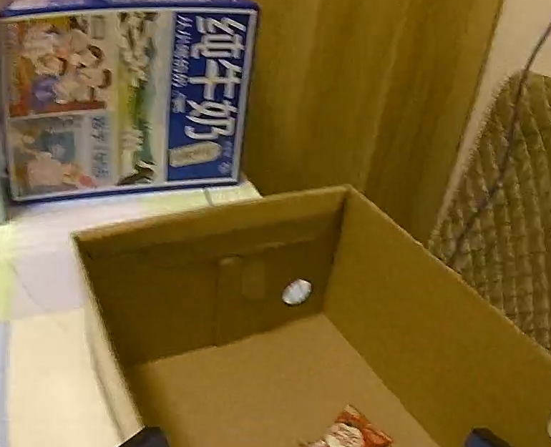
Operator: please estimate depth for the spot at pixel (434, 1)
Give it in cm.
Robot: 75.9 centimeters.
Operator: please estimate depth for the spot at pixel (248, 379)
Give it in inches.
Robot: Depth: 15.7 inches.
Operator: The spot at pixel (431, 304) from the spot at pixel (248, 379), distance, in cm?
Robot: I'd say 15.1 centimeters.
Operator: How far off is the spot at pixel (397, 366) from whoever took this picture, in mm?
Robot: About 391 millimeters.
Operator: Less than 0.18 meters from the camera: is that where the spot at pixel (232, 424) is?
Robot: no
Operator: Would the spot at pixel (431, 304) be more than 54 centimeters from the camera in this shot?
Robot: no
